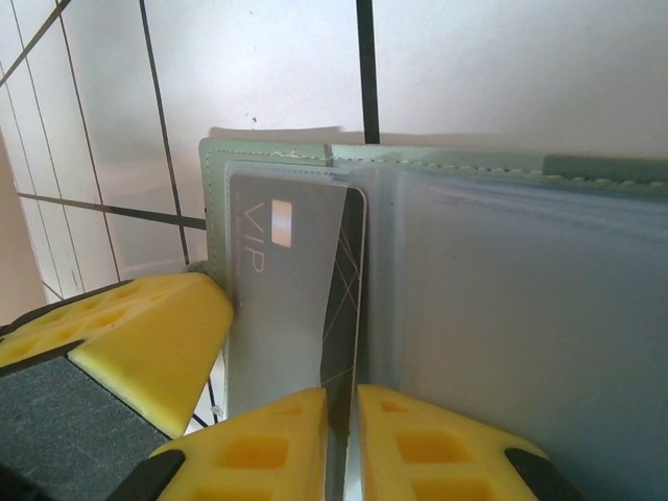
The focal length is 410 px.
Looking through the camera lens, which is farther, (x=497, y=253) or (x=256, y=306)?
(x=256, y=306)

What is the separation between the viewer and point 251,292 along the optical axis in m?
0.12

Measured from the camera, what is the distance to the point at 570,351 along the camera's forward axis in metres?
0.06

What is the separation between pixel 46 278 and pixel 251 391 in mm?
421

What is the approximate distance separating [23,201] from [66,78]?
0.28 meters

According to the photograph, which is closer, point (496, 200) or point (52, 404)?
point (496, 200)

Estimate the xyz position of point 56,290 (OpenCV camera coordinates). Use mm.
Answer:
(-278, 36, 411)

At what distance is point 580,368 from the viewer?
62mm

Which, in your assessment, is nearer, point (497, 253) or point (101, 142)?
point (497, 253)

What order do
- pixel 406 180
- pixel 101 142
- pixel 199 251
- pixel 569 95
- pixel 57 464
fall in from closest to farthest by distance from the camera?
1. pixel 569 95
2. pixel 406 180
3. pixel 57 464
4. pixel 199 251
5. pixel 101 142

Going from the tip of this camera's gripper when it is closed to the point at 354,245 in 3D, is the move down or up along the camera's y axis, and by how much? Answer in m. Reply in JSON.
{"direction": "up", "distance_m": 0.036}

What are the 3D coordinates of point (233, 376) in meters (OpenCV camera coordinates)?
(-0.035, 0.042, 0.143)

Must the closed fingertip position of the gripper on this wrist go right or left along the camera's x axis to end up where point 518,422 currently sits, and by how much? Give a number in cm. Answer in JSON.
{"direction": "right", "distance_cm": 3.0}

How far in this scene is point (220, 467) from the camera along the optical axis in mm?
62

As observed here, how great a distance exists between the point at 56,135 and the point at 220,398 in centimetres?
21.3

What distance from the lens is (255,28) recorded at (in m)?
0.10

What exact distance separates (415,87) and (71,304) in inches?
4.91

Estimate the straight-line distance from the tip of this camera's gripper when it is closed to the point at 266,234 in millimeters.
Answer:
48

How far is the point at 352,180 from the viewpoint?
0.282ft

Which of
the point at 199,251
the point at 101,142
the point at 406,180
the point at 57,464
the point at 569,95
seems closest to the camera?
the point at 569,95

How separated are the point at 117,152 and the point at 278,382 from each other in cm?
14.0

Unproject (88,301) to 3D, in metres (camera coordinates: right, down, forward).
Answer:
(-0.079, 0.015, 0.131)

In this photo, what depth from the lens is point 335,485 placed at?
0.338ft

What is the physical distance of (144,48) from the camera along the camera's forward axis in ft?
0.48

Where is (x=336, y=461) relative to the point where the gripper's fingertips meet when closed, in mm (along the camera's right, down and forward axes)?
(-1, 16, 7)

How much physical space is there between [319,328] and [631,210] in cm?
6.7

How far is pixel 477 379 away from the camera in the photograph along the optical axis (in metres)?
0.07
